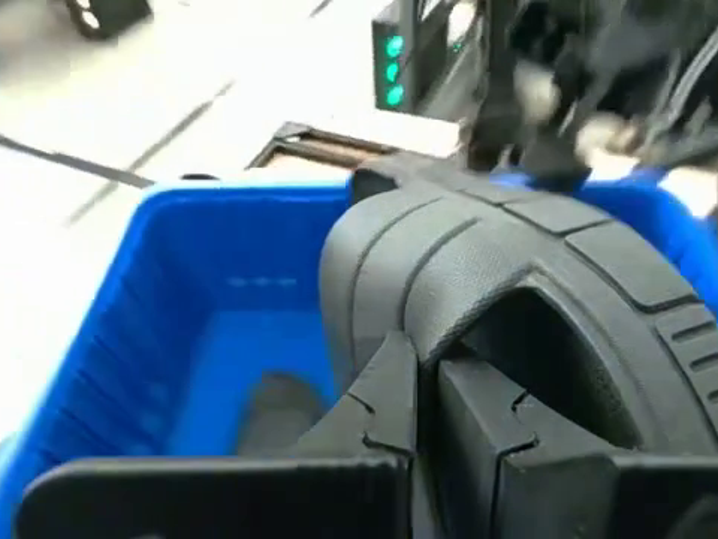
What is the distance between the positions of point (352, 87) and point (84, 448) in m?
2.586

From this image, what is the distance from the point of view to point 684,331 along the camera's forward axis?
99mm

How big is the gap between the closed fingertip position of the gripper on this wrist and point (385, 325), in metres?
0.018

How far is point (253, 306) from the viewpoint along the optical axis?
24.56 inches

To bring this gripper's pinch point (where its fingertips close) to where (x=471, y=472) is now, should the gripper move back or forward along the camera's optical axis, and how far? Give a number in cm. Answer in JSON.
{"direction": "back", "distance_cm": 3.9}

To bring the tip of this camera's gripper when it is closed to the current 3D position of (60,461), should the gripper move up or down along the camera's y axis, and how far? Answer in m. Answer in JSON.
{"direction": "down", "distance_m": 0.126}

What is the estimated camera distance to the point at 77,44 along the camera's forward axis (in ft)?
10.431

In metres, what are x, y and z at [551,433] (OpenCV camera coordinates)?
(0.025, 0.021, 0.061)

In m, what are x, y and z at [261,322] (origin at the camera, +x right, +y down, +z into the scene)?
(-0.124, 0.068, 0.623)

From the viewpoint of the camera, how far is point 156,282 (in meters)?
0.510

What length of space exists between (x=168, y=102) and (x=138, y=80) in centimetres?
34.3

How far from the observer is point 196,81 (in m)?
2.816

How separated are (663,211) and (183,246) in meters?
0.504

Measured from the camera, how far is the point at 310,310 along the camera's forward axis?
2.062 feet

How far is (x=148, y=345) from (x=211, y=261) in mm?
116

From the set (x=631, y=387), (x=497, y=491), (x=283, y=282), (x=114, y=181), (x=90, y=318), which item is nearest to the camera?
(x=497, y=491)

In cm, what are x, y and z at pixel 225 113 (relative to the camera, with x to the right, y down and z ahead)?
(-70.3, -82.4, 259.8)

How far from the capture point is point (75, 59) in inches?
120.05

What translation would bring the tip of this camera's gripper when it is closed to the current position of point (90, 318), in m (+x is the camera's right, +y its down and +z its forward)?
(-0.237, 0.020, 0.302)

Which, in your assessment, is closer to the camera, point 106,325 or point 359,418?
point 359,418

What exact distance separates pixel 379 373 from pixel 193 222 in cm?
48.0

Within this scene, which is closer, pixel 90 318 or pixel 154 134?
pixel 90 318

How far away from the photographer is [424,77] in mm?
2095

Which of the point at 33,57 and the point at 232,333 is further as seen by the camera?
the point at 33,57

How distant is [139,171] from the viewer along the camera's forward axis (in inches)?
90.23

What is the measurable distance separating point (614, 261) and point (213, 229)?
47.5cm

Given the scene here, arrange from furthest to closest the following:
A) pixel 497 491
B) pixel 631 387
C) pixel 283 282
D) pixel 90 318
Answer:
pixel 283 282 > pixel 90 318 > pixel 631 387 > pixel 497 491
